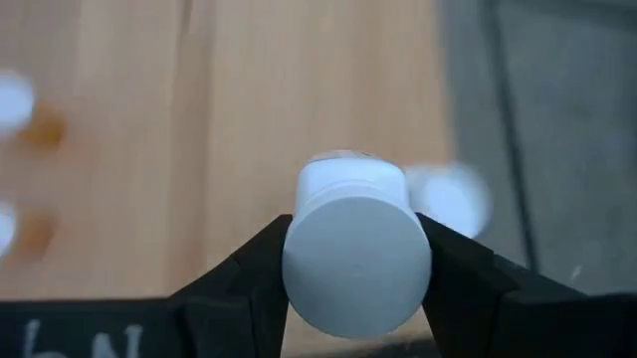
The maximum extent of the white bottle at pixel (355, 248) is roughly 5 cm.
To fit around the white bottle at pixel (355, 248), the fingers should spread 4 cm.
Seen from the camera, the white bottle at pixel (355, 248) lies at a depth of 8 cm.
